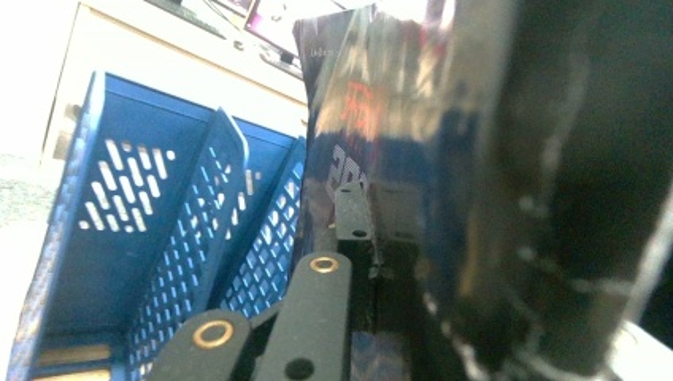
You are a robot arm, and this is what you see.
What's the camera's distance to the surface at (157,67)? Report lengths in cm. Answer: 133 centimeters
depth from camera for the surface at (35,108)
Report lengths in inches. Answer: 47 inches
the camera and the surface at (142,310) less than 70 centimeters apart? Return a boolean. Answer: true
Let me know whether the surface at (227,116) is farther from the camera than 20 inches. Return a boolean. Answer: false
